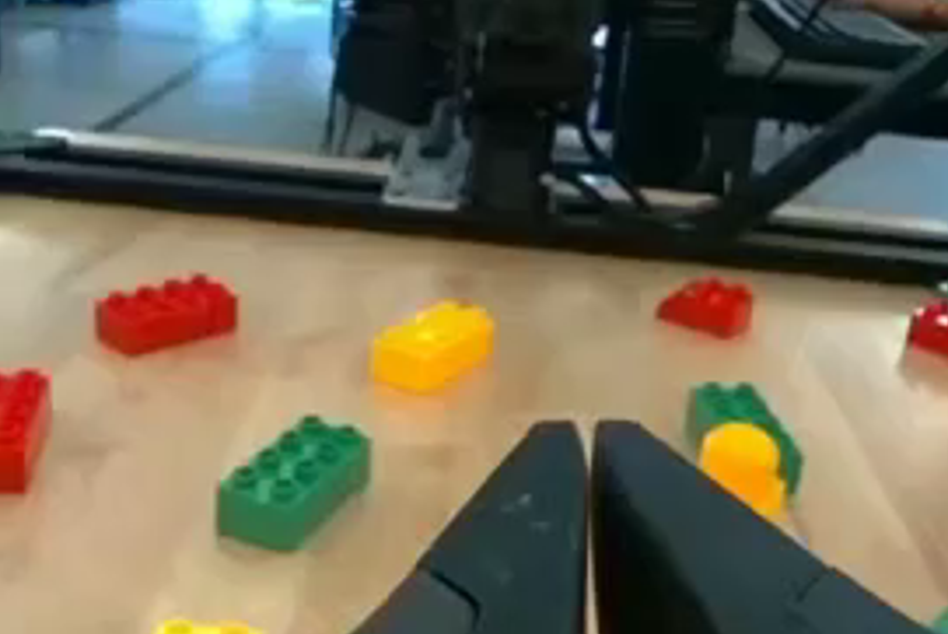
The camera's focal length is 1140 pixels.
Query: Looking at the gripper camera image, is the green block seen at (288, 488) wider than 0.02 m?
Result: yep
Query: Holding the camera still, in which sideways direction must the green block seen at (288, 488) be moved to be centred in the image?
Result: right
